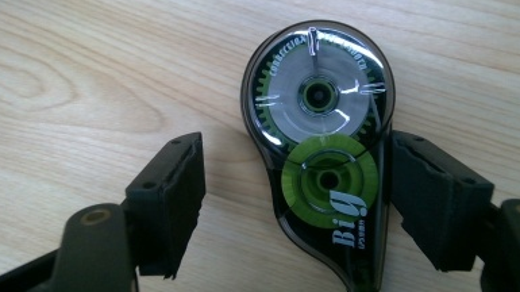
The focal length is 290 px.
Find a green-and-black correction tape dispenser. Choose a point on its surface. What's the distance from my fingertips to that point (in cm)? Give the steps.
Where the fingertips would meet: at (292, 146), depth ≈ 11.2 cm
Green-and-black correction tape dispenser: at (319, 93), depth ≈ 8.2 cm
Forward = object depth - fingertip depth = 8.2 - 11.2 = -3.0 cm
Right of the fingertips ≈ 0.5 cm
Down from the fingertips ≈ -1.6 cm
Total distance = √(forward² + right² + down²) = √((-3.0)² + 0.5² + (-1.6)²) = 3.4 cm
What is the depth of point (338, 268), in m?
0.085
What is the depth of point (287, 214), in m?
0.085
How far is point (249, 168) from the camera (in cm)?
11.0
